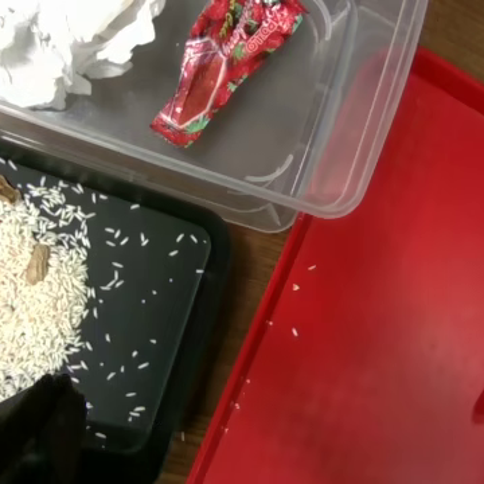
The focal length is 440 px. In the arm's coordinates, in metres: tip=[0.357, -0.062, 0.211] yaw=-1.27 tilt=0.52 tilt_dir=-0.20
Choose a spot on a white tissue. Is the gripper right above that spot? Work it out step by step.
White tissue: pixel (18, 49)
Where the gripper would land: (209, 290)
Gap right in the image ≈ -0.113 m
Gap up in the image ≈ 0.144 m
Image right, in the arm's axes = (cos(yaw), sin(yaw)) = (cos(-1.27), sin(-1.27)) = (0.296, -0.955)
Image up, in the arm's axes = (-sin(yaw), cos(yaw)) = (0.955, 0.296)
Move = gap right * image right + gap up * image up = -0.113 * (0.296, -0.955) + 0.144 * (0.955, 0.296) = (0.104, 0.151) m
Target = tip + move = (0.357, -0.062) + (0.104, 0.151) = (0.461, 0.089) m
Distance to move = sqrt(0.104^2 + 0.151^2) = 0.183 m
Lined up (within 0.02 m)? 0.183 >= 0.02, so no
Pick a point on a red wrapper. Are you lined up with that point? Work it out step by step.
Red wrapper: pixel (242, 27)
Where the gripper would land: (209, 290)
Gap right in the image ≈ 0.018 m
Gap up in the image ≈ 0.177 m
Image right, in the arm's axes = (cos(yaw), sin(yaw)) = (cos(-1.27), sin(-1.27)) = (0.296, -0.955)
Image up, in the arm's axes = (-sin(yaw), cos(yaw)) = (0.955, 0.296)
Move = gap right * image right + gap up * image up = 0.018 * (0.296, -0.955) + 0.177 * (0.955, 0.296) = (0.174, 0.035) m
Target = tip + move = (0.357, -0.062) + (0.174, 0.035) = (0.531, -0.027) m
Distance to move = sqrt(0.174^2 + 0.035^2) = 0.177 m
Lined up (within 0.02 m)? 0.177 >= 0.02, so no
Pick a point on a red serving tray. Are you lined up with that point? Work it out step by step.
Red serving tray: pixel (406, 308)
Where the gripper would land: (209, 290)
Gap right in the image ≈ 0.155 m
Gap up in the image ≈ -0.018 m
Image right, in the arm's axes = (cos(yaw), sin(yaw)) = (cos(-1.27), sin(-1.27)) = (0.296, -0.955)
Image up, in the arm's axes = (-sin(yaw), cos(yaw)) = (0.955, 0.296)
Move = gap right * image right + gap up * image up = 0.155 * (0.296, -0.955) + (-0.018) * (0.955, 0.296) = (0.029, -0.153) m
Target = tip + move = (0.357, -0.062) + (0.029, -0.153) = (0.386, -0.215) m
Distance to move = sqrt(0.029^2 + (-0.153)^2) = 0.156 m
Lined up (within 0.02 m)? 0.156 >= 0.02, so no
